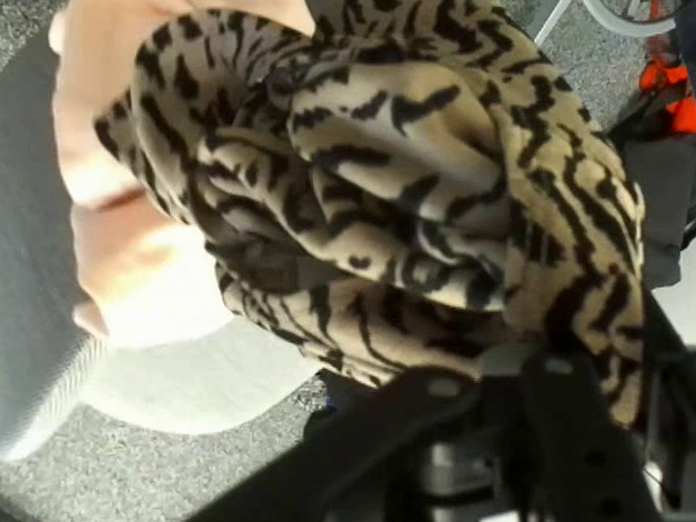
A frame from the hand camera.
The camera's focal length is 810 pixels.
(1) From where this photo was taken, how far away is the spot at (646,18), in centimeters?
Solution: 141.1 centimeters
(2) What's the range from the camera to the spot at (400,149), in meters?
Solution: 0.155 meters
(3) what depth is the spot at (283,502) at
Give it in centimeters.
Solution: 9.8 centimeters
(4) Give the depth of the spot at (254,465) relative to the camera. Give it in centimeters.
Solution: 175.5 centimeters
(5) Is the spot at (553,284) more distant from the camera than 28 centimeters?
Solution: nope
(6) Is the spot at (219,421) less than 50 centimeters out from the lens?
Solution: nope
